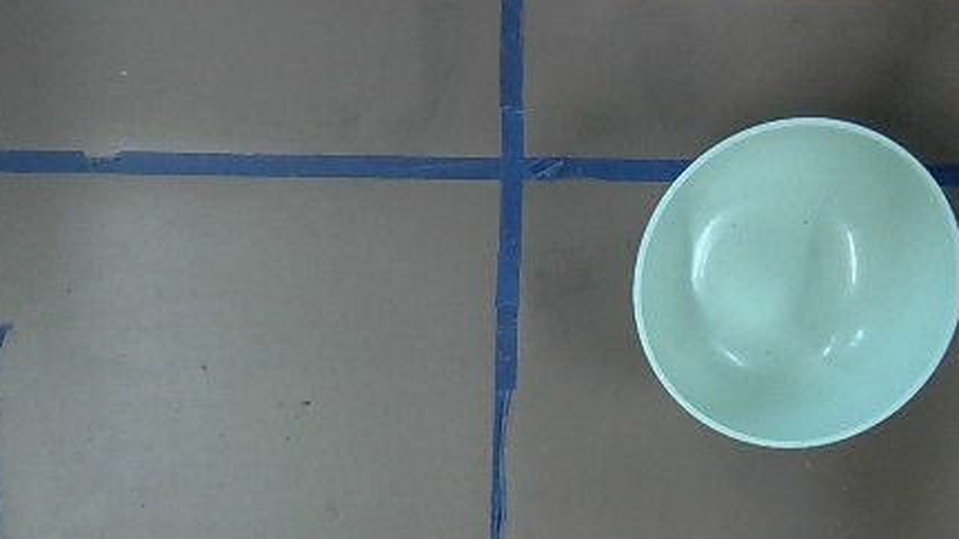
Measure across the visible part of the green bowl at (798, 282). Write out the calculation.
Real size ≈ 13.4 cm
Opposite edges: (680, 402), (918, 164)
Size in pixels = √((918 - 680)² + (402 - 164)²) = 337 px
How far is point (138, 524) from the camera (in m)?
0.495
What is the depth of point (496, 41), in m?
0.452
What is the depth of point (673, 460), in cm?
49.1
